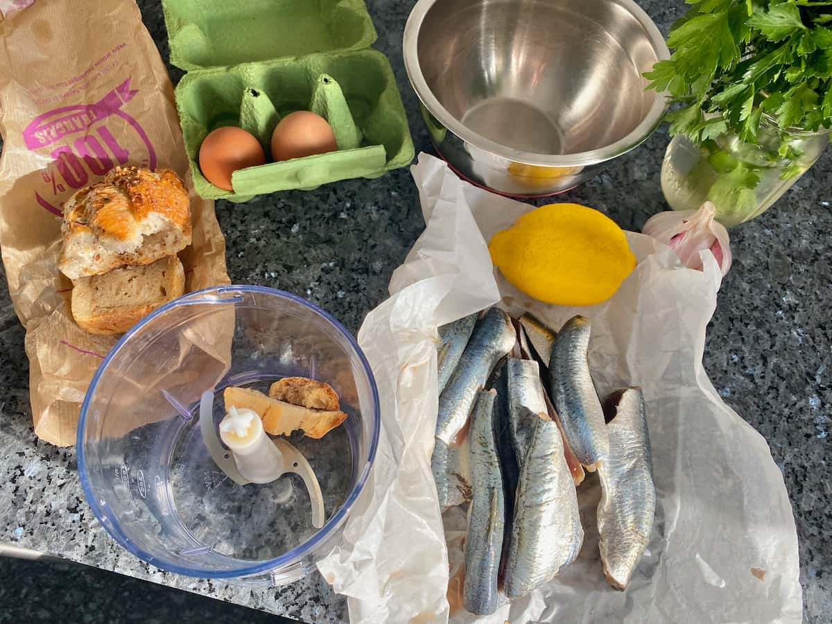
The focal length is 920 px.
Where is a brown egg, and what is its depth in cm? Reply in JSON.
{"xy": [229, 154], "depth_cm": 61.0}
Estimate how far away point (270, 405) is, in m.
0.57
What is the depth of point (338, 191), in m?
0.68
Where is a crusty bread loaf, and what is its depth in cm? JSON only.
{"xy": [125, 222], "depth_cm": 59.9}
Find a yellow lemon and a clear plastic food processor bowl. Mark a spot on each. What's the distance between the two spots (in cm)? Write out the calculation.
Yellow lemon: at (563, 254), depth ≈ 59.5 cm
Clear plastic food processor bowl: at (177, 458), depth ≈ 58.6 cm
Offset across the image ≈ 27.9 cm
Depth offset = 59.5 − 58.6 = 0.9 cm
Straight-line distance = √(offset across the image² + depth offset²) = √(27.9² + 0.9²) = 27.9 cm
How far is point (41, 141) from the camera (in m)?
0.64
